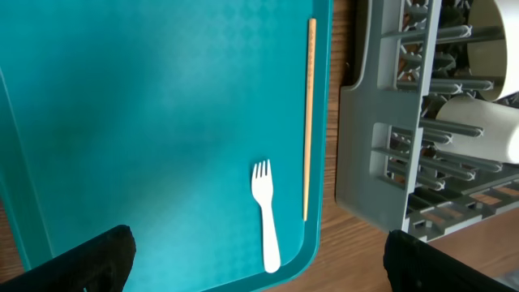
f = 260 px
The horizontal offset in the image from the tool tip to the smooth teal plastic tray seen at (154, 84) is 0.095 m to the left.
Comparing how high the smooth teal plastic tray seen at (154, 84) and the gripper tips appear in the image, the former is higher.
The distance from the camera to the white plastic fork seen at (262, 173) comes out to 0.299 m.
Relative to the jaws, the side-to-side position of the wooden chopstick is 0.055 m to the right.
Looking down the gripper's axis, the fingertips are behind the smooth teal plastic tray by 0.168 m.
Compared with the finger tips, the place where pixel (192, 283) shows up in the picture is lower.
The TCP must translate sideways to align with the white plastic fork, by 0.003 m to the right.
